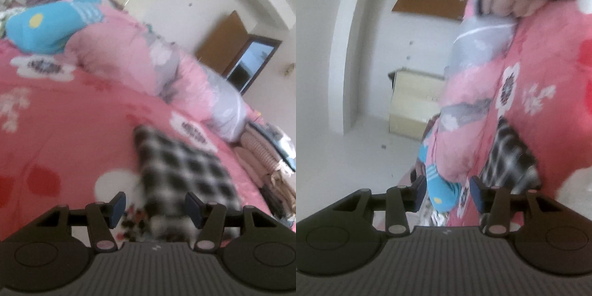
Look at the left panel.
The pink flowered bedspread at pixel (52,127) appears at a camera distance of 0.26m.
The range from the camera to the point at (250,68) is 2.16m.
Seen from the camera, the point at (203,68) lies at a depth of 0.71m.
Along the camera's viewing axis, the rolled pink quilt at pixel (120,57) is 0.53m out.
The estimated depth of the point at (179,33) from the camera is 2.21m.
